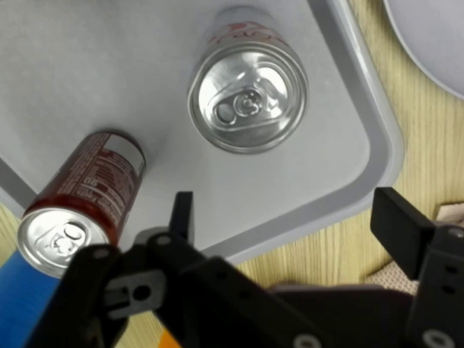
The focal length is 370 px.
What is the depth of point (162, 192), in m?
0.317
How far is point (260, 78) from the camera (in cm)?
16.0
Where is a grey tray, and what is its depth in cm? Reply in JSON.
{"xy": [23, 72], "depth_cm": 26.7}
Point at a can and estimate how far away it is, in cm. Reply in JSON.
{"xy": [249, 84], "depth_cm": 16.1}
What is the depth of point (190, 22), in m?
0.246
